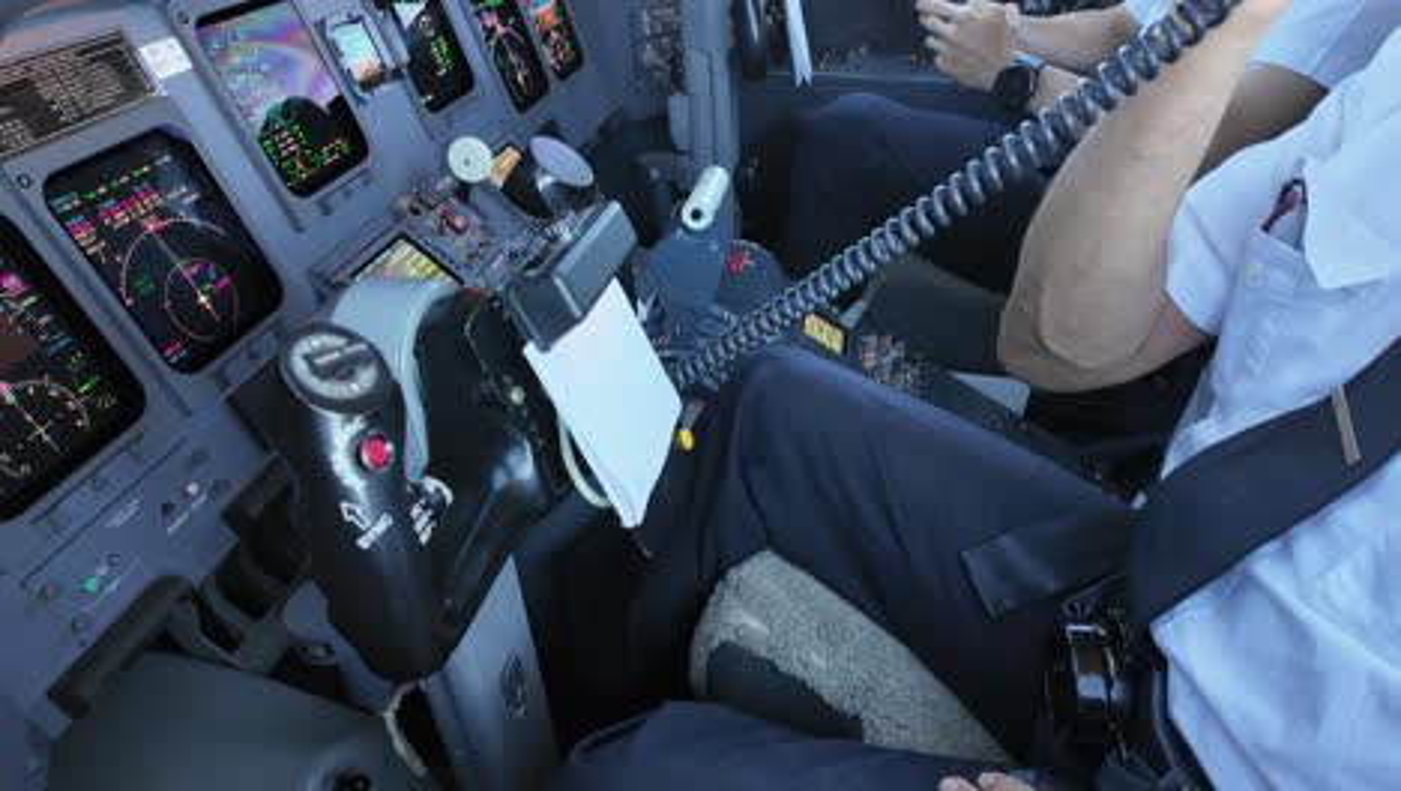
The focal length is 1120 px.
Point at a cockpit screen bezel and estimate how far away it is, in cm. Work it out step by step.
Location: (187, 220)
Opposite edges: (91, 154), (243, 337)
Span in pixels = sqrt((243 - 91)^2 + (337 - 154)^2) = 238 px
Actual span: about 20.5 cm
Distance from the camera = focal length * actual span / span in pixels = 1120 * 20.5 / 238 = 96.5 cm
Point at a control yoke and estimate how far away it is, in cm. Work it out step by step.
Location: (396, 486)
Opposite edges: (387, 283), (423, 675)
Span in pixels = sqrt((423 - 387)^2 + (675 - 283)^2) = 394 px
Actual span: about 22.9 cm
Distance from the camera = focal length * actual span / span in pixels = 1120 * 22.9 / 394 = 65.1 cm
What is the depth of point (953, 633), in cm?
90.1
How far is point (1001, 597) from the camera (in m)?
0.864
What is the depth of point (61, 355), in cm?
83.2
